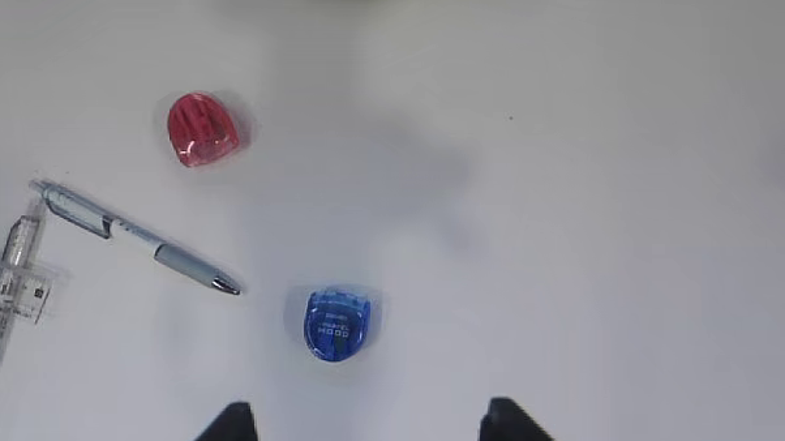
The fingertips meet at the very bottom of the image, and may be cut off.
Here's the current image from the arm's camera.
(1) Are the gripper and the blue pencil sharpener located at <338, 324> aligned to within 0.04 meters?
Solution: no
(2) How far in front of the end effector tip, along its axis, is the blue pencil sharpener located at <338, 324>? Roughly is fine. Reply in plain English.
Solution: Projected onto the approach axis, the distance from the fingertips to the blue pencil sharpener located at <338, 324> comes to 0.23 meters.
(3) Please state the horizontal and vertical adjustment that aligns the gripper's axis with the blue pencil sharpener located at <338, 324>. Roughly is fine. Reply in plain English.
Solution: To center the blue pencil sharpener located at <338, 324> on the tool axis, the gripper moves 0.01 meters left and 0.10 meters down.
